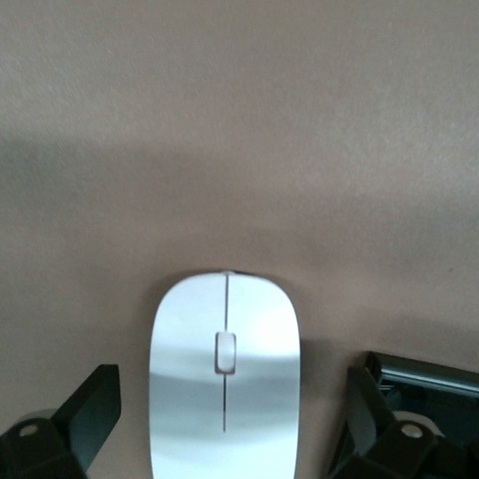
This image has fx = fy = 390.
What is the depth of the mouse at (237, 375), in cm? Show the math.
Actual size ≈ 5.5 cm
Edges: (149, 375), (299, 375)
Apparent size = 299 − 149 = 150 px
Depth = focal length × actual size / apparent size = 390 × 5.5 / 150 = 14.3 cm
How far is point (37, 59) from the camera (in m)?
0.137
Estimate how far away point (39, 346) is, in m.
0.158
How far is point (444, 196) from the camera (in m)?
0.151
